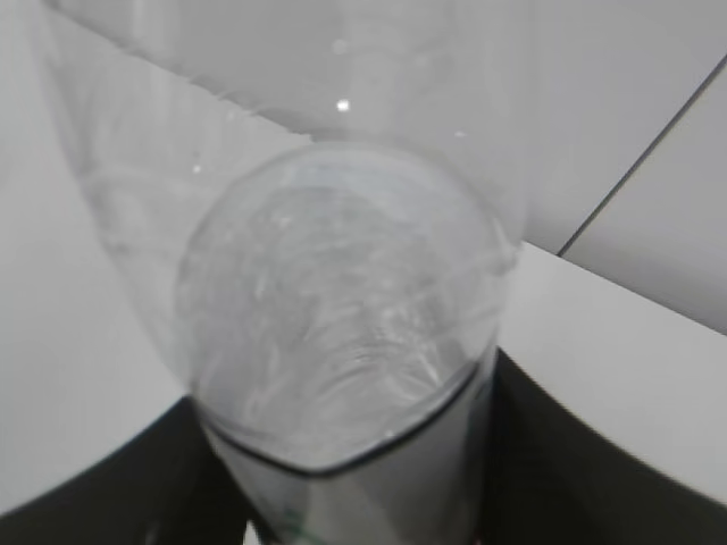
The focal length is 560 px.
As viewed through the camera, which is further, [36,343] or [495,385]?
[36,343]

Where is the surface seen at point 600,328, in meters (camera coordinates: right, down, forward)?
(0.139, 0.046, 0.332)

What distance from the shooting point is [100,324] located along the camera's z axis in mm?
279

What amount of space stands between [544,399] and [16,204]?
311 millimetres

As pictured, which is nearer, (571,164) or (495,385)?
(495,385)

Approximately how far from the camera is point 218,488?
82 millimetres

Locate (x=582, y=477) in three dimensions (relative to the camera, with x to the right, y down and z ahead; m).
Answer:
(0.026, 0.028, 0.068)

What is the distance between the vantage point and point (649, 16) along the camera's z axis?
0.826ft

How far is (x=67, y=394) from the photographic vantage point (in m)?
0.26

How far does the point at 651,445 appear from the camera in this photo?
0.30 m

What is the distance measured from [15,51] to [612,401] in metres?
0.42

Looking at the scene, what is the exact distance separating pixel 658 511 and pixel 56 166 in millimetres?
347

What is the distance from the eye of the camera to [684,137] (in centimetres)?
28.8

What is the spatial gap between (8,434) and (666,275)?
375mm

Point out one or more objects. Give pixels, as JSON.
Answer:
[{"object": "bottle", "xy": [340, 294]}]

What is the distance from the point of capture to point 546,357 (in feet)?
1.03

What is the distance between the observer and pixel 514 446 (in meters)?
0.08

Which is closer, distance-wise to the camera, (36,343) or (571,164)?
(36,343)
